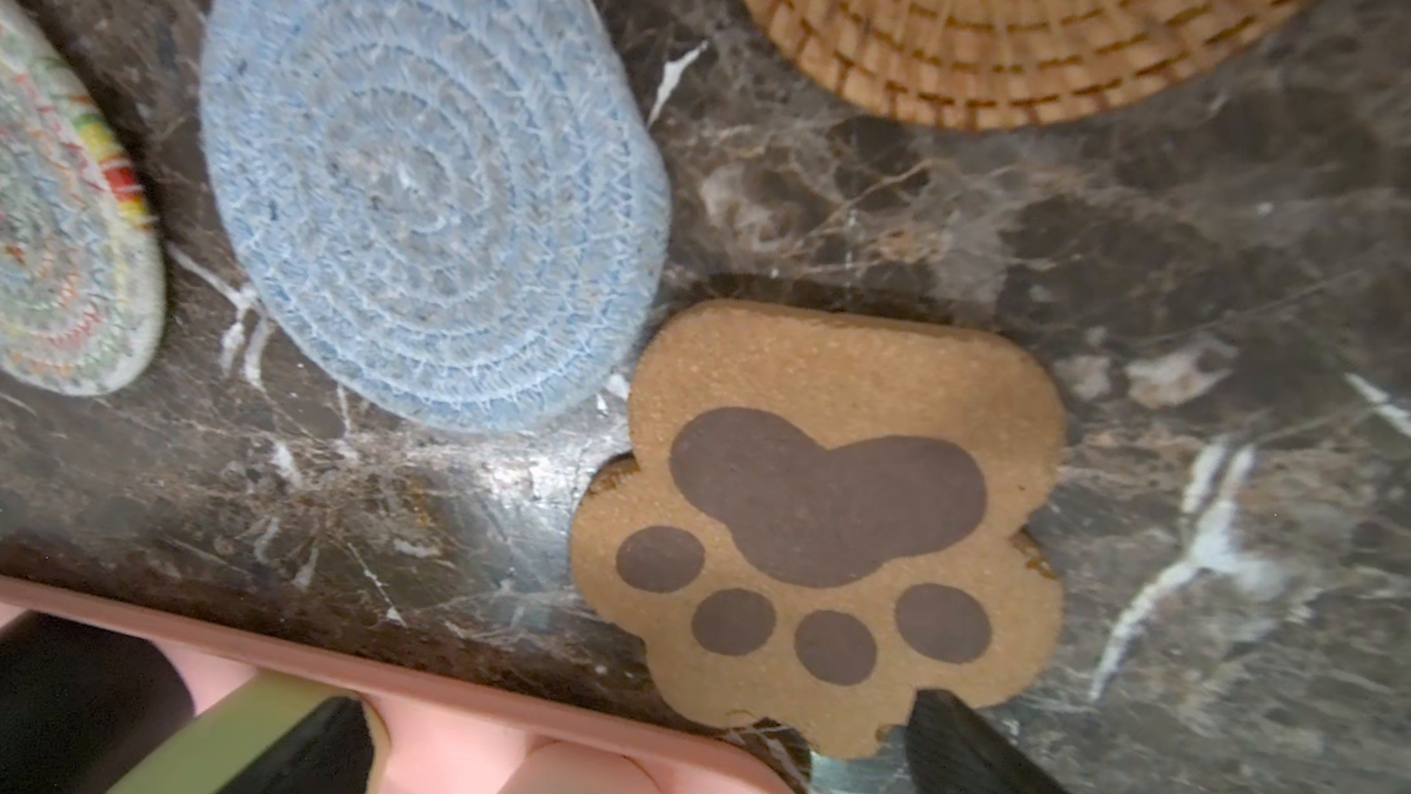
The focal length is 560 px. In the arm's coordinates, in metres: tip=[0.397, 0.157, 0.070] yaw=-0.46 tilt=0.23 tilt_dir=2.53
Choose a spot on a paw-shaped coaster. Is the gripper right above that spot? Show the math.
Paw-shaped coaster: pixel (803, 545)
Going straight down, the gripper lands at: (688, 528)
Offset right in the picture ≈ 0.028 m
Offset up in the picture ≈ -0.001 m
Picture right, in the arm's axes = (cos(yaw), sin(yaw)) = (cos(-0.46), sin(-0.46)) = (0.896, -0.444)
Picture up, in the arm's axes = (-sin(yaw), cos(yaw)) = (0.444, 0.896)
Move = offset right · picture right + offset up · picture up = 0.028 · (0.896, -0.444) + (-0.001) · (0.444, 0.896) = (0.025, -0.013) m
Target = tip + move = (0.397, 0.157) + (0.025, -0.013) = (0.422, 0.144) m
Length of the move = √(0.025² + (-0.013)²) = 0.028 m
Lined up (within 0.02 m)? 0.028 ≥ 0.02, so no
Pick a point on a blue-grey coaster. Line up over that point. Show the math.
Blue-grey coaster: pixel (441, 179)
Going straight down, the gripper lands at: (688, 528)
Offset right in the picture ≈ -0.056 m
Offset up in the picture ≈ 0.076 m
Picture right, in the arm's axes = (cos(yaw), sin(yaw)) = (cos(-0.46), sin(-0.46)) = (0.896, -0.444)
Picture up, in the arm's axes = (-sin(yaw), cos(yaw)) = (0.444, 0.896)
Move = offset right · picture right + offset up · picture up = -0.056 · (0.896, -0.444) + 0.076 · (0.444, 0.896) = (-0.016, 0.093) m
Target = tip + move = (0.397, 0.157) + (-0.016, 0.093) = (0.381, 0.250) m
Length of the move = √((-0.016)² + 0.093²) = 0.094 m
Lined up already (within 0.02 m)? 0.094 ≥ 0.02, so no
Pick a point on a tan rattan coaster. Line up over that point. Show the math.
Tan rattan coaster: pixel (960, 14)
Going straight down, the gripper lands at: (688, 528)
Offset right in the picture ≈ 0.039 m
Offset up in the picture ≈ 0.101 m
Picture right, in the arm's axes = (cos(yaw), sin(yaw)) = (cos(-0.46), sin(-0.46)) = (0.896, -0.444)
Picture up, in the arm's axes = (-sin(yaw), cos(yaw)) = (0.444, 0.896)
Move = offset right · picture right + offset up · picture up = 0.039 · (0.896, -0.444) + 0.101 · (0.444, 0.896) = (0.080, 0.073) m
Target = tip + move = (0.397, 0.157) + (0.080, 0.073) = (0.477, 0.230) m
Length of the move = √(0.080² + 0.073²) = 0.108 m
Lined up already (within 0.02 m)? 0.108 ≥ 0.02, so no
